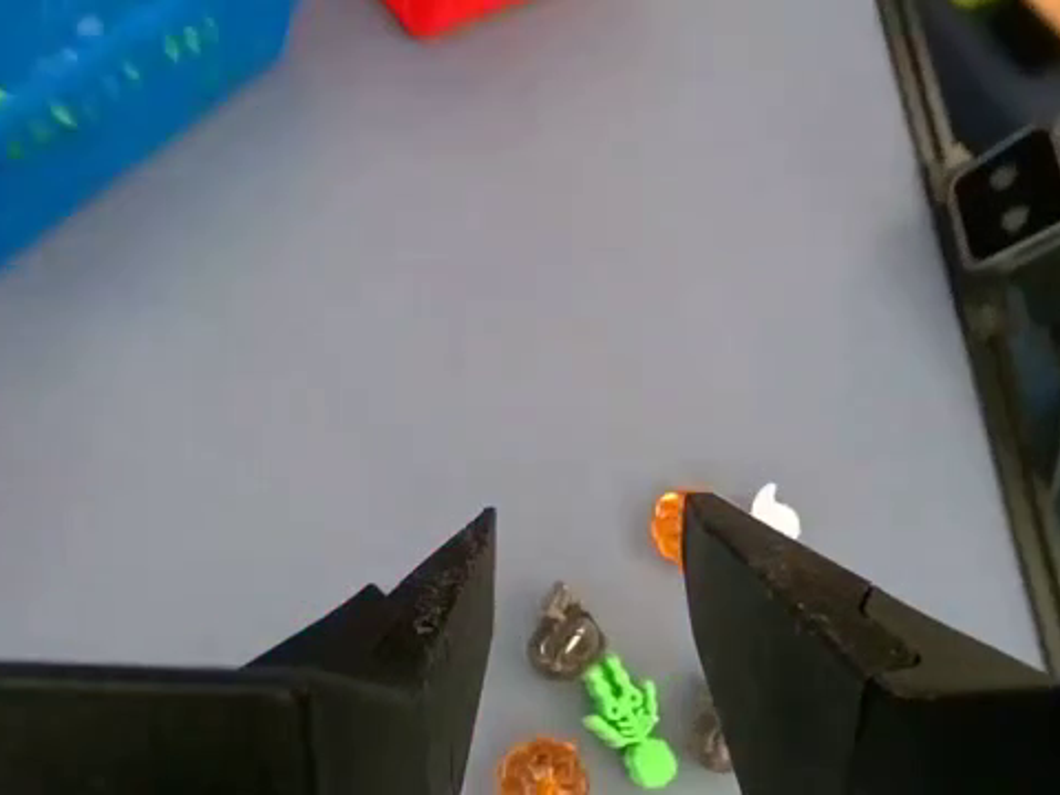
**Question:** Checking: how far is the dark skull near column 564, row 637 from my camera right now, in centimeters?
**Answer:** Somewhere near 18.6 cm.

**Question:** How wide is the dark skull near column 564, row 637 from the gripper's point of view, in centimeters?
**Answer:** 2.0 cm or so.

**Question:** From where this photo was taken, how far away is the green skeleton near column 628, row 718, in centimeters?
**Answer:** I'd estimate 18.9 cm.

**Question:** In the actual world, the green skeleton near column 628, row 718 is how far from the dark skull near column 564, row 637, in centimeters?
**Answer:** Approximately 2.9 cm.

